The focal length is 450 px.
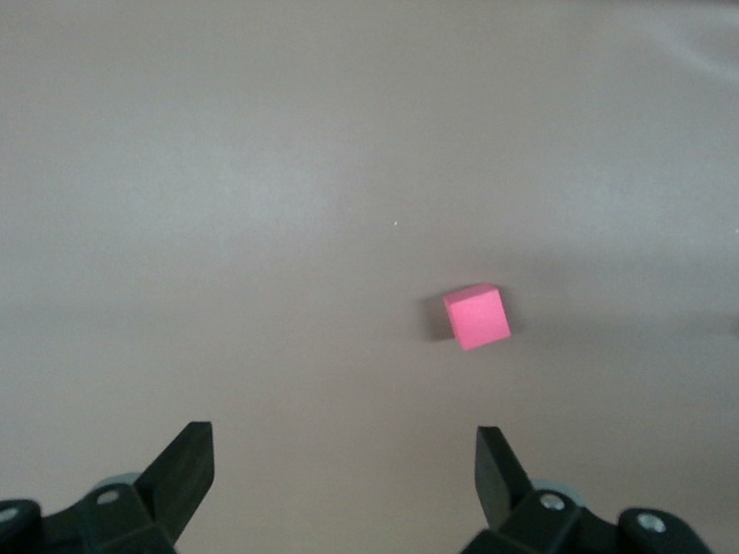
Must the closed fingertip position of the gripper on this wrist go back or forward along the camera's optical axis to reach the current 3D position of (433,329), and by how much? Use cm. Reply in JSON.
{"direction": "forward", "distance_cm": 42.9}

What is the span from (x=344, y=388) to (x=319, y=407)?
0.045 metres

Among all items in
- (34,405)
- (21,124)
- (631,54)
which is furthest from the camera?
(34,405)

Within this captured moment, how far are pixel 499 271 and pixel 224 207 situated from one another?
1.204 ft

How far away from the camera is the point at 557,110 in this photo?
0.553 meters

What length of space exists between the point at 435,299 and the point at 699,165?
14.51 inches

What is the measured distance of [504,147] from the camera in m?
0.560

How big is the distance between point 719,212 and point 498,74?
1.088ft

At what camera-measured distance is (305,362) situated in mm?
604

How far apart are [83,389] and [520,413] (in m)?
0.604

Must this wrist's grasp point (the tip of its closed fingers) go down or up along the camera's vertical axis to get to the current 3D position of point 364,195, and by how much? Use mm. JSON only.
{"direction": "up", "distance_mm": 173}

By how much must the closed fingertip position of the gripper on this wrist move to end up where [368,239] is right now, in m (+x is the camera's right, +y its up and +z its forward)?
(0.005, 0.117, 0.416)

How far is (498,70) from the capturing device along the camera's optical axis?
1.801 ft

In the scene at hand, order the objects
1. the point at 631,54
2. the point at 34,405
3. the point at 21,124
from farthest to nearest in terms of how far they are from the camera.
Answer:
the point at 34,405 → the point at 21,124 → the point at 631,54

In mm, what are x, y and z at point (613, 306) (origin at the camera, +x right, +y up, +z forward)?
(314, -32, 581)

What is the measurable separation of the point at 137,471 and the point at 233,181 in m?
0.432

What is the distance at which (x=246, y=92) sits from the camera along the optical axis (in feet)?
1.846

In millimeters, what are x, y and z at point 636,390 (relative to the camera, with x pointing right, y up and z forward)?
(353, -146, 594)

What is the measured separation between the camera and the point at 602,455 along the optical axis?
23.90 inches

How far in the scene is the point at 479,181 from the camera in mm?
567

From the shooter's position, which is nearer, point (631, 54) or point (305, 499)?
point (631, 54)

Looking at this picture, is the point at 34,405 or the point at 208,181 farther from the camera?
the point at 34,405

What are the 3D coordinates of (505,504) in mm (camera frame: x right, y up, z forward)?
(35, -59, 117)

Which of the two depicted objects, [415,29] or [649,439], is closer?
[415,29]

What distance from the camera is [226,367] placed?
1.997ft

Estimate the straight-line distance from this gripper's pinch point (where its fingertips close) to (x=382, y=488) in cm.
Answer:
51.3

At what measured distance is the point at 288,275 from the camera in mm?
590
